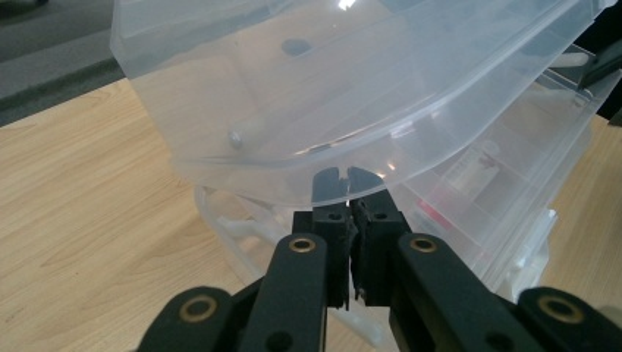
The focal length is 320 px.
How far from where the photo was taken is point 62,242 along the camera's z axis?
0.28m

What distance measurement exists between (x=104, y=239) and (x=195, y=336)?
0.29 meters

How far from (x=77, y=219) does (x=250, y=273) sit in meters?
0.17

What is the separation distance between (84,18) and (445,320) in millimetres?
1905

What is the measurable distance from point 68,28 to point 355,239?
5.973ft

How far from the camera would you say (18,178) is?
1.008ft

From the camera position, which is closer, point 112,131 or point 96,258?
point 96,258

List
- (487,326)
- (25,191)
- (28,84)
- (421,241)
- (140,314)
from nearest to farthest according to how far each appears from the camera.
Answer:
(487,326) → (421,241) → (140,314) → (25,191) → (28,84)

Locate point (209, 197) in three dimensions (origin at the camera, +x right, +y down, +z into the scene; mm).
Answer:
(-102, 21, 318)

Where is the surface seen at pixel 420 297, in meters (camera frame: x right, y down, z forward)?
(0.021, 0.023, 0.060)

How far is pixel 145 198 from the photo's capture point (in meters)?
0.31

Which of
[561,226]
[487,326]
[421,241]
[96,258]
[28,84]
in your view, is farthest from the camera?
[28,84]

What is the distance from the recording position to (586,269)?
0.32 meters

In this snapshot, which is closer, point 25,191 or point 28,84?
point 25,191

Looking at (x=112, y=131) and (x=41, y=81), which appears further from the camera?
(x=41, y=81)

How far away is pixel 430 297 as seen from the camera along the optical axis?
0.06m

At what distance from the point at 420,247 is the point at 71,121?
1.364 ft

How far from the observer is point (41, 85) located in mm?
1174

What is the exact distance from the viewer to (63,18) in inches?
56.23

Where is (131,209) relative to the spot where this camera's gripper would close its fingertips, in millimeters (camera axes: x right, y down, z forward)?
(-181, 24, 188)

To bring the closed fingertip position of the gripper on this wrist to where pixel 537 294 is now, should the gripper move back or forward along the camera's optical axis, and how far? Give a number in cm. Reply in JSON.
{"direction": "back", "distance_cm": 5.6}

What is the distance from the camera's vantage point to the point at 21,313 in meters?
0.24

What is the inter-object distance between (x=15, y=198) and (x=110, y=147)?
92mm

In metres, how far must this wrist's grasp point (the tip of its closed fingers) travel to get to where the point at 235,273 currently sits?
0.20

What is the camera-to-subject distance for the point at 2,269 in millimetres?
259

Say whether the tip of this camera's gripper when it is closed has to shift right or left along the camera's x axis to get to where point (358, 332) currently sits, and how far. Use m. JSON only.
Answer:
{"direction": "right", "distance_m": 0.029}

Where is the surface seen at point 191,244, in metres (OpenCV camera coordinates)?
(-0.109, 0.062, 0.289)
